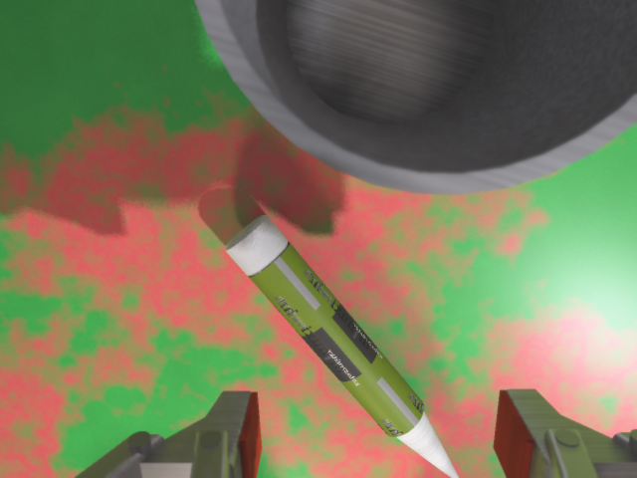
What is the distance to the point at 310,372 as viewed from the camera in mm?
192

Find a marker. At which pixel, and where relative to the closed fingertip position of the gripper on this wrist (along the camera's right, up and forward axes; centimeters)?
(335, 337), offset (-0.9, 1.1, 4.6)

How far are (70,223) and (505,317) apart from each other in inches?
6.60

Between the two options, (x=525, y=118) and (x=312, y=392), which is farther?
(x=312, y=392)

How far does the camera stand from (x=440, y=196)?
16.8cm

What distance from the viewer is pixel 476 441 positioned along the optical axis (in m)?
0.198

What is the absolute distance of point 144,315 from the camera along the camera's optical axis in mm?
187

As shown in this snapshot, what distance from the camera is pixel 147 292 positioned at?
0.184m

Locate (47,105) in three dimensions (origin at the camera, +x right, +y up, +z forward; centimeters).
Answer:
(-9.4, 4.6, 16.4)

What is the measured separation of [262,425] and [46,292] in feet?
0.336

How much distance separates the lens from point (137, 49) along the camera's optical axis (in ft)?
0.516

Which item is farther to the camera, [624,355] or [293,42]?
[624,355]

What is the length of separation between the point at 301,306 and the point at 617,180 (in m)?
0.117

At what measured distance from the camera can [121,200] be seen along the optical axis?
0.569ft

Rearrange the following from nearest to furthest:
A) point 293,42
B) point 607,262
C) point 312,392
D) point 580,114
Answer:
point 580,114 < point 293,42 < point 607,262 < point 312,392

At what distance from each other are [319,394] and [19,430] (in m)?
0.133

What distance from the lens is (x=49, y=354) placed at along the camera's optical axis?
0.639 feet

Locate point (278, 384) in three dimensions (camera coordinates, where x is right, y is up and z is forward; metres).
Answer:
(-0.016, -0.060, 0.194)
